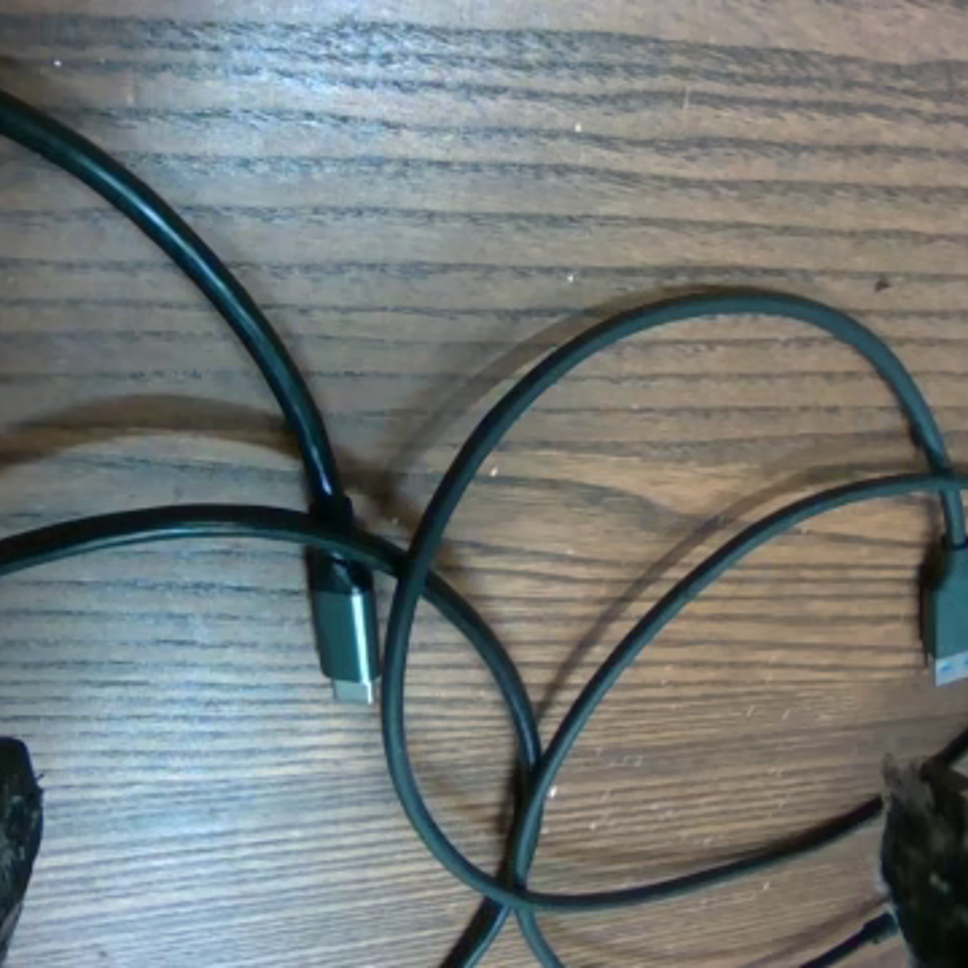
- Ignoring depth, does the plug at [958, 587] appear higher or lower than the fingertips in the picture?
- The plug at [958, 587] is higher in the picture.
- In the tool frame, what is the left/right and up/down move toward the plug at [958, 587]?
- The alignment correction needed for the plug at [958, 587] in the end effector's frame is 4.6 in right and 1.6 in down.
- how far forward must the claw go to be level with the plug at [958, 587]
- Projected onto the approach axis, the distance from the fingertips to the plug at [958, 587] comes to 4.1 in.
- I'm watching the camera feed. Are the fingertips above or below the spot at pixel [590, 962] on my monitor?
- In the image, the fingertips are above the spot at pixel [590, 962].
